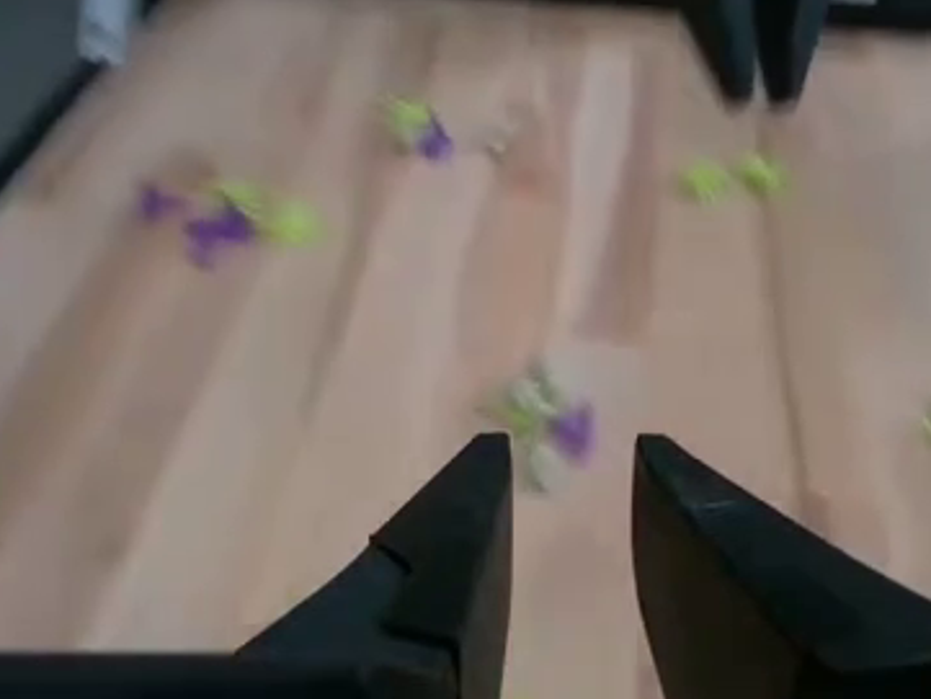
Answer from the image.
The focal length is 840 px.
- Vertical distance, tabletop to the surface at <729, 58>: 0.148 metres
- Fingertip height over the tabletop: 0.174 metres
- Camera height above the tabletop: 0.269 metres
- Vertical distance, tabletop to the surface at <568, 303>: 0.000 metres
